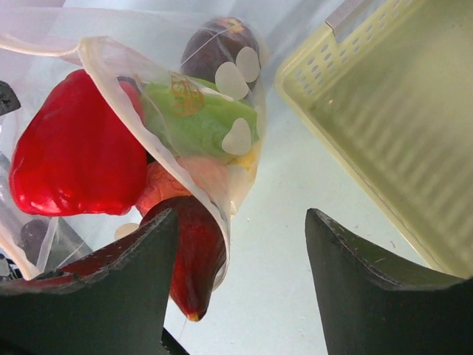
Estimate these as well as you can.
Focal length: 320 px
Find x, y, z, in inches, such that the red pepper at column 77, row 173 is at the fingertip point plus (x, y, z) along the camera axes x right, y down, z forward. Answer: [-3.4, -0.8, 0.6]
